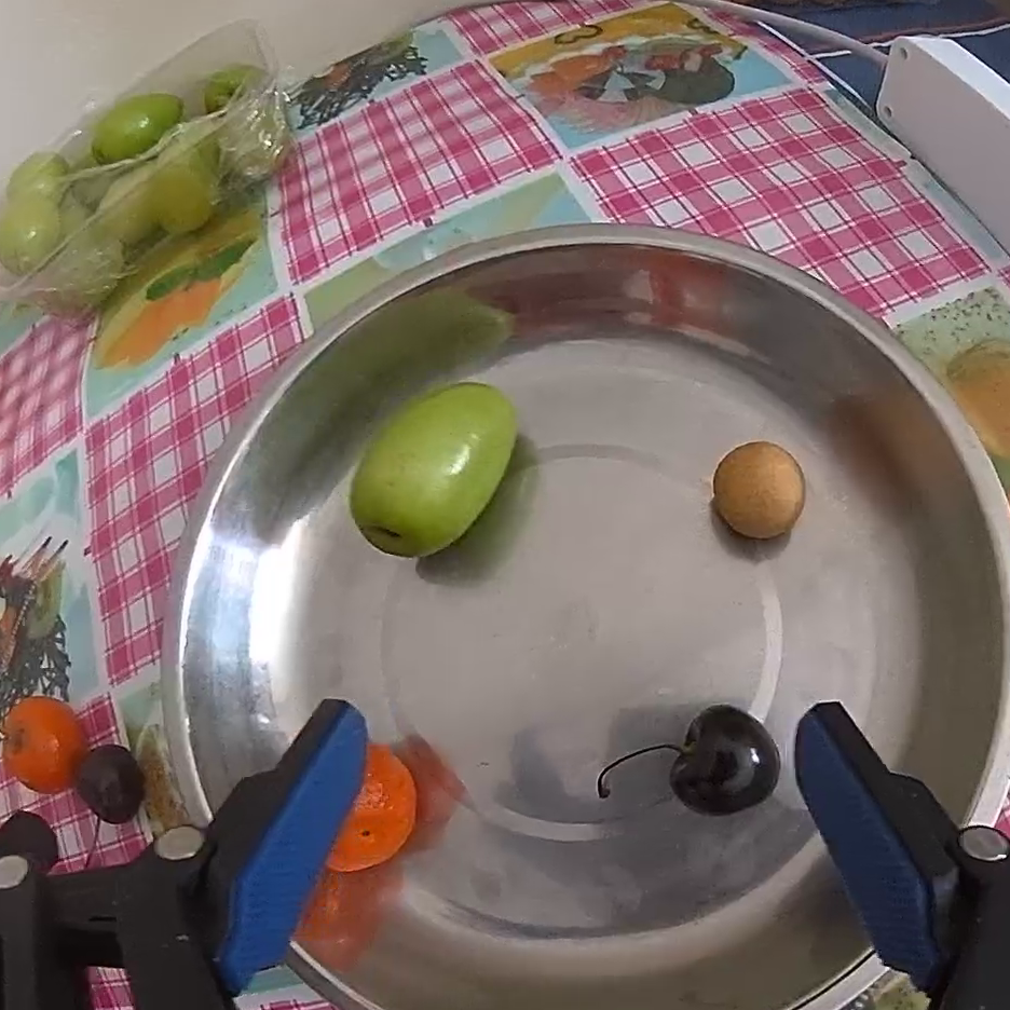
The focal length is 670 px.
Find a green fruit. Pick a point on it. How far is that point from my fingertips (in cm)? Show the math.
Where the fingertips would meet: at (580, 709), depth ≈ 12.9 cm
Green fruit: at (434, 469), depth ≈ 17.7 cm
Ahead = object depth - fingertip depth = 17.7 - 12.9 = 4.8 cm
Right of the fingertips ≈ -3.9 cm
Down from the fingertips ≈ -5.2 cm
Total distance = √(ahead² + right² + down²) = √(4.8² + (-3.9)² + (-5.2)²) = 8.1 cm
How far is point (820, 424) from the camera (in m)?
0.185
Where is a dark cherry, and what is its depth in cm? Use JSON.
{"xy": [725, 774], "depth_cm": 14.6}
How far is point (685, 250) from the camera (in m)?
0.183
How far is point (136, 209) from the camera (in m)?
0.239
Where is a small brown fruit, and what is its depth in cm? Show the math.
Position in the image: (760, 491)
Opposite edges: (758, 440), (758, 543)
Span in pixels = 543 - 440 = 103 px
True span ≈ 2.7 cm
Distance = focal length × true span / span in pixels = 670 × 2.7 / 103 = 17.6 cm
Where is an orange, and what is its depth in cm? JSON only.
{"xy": [374, 809], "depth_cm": 15.2}
